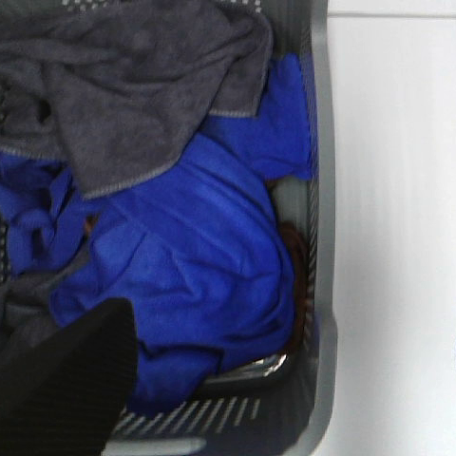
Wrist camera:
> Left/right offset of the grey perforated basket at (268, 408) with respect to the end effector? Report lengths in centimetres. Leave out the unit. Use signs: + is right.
-1.8
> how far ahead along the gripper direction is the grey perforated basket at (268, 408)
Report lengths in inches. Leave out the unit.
6.0
